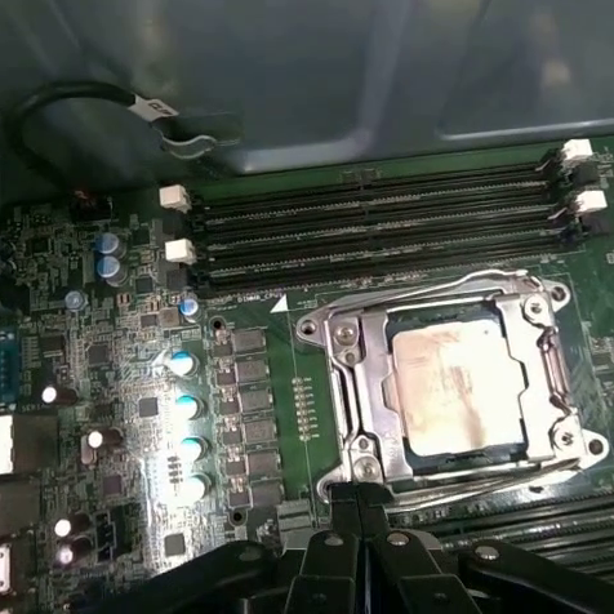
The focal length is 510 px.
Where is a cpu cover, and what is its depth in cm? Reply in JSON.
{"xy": [357, 383], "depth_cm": 17.6}
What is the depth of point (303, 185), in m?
0.197
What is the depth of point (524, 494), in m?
0.174
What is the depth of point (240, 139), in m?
0.183
